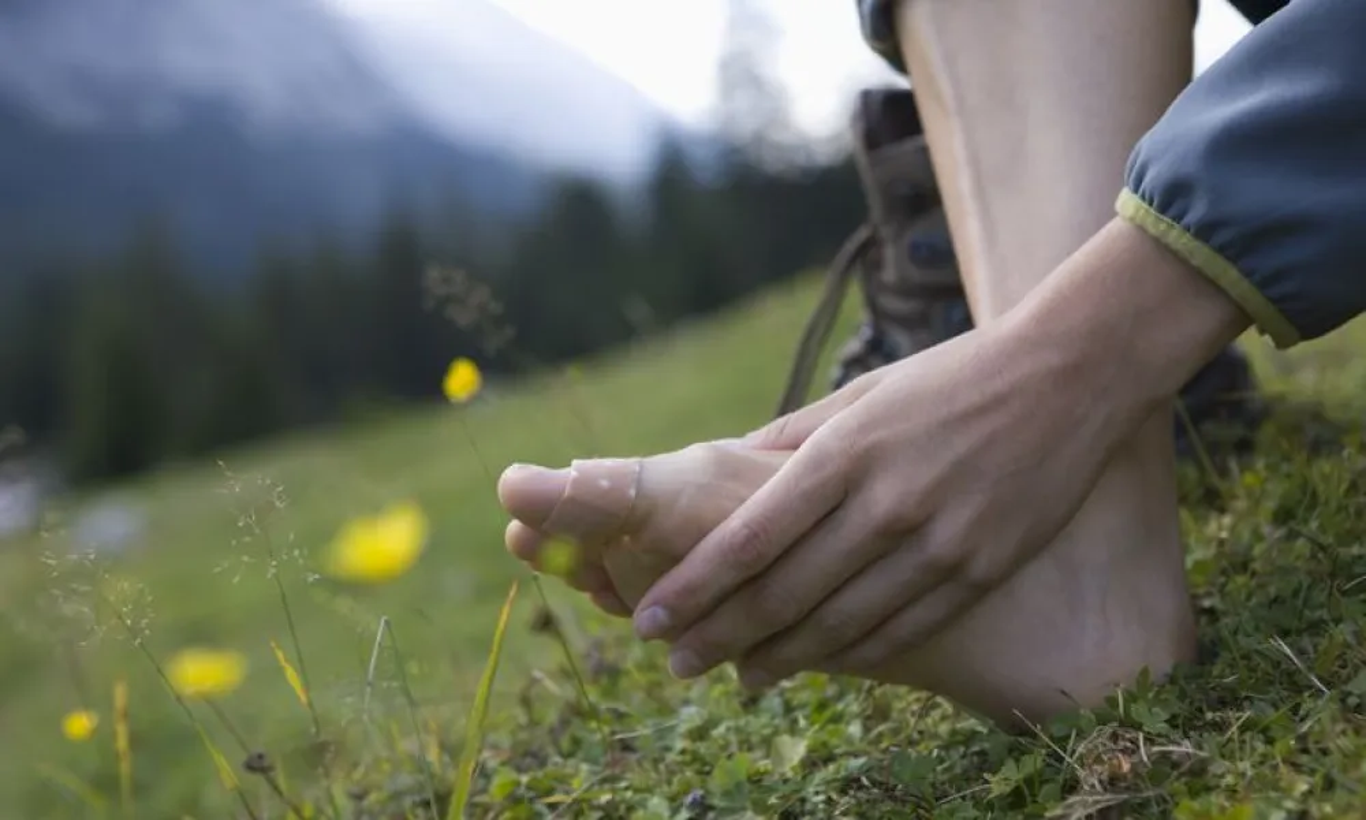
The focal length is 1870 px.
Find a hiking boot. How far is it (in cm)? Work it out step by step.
Pixel: (939, 294)
Edge pixels: (857, 233), (1250, 442)
Apparent span = √((1250 - 857)² + (442 - 233)²) = 445 px
Real span ≈ 18.0 cm
Depth = focal length · real span / apparent span = 1870 · 18.0 / 445 = 75.6 cm
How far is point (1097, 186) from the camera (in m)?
0.566
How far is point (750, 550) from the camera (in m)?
0.516
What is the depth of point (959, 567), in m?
0.525
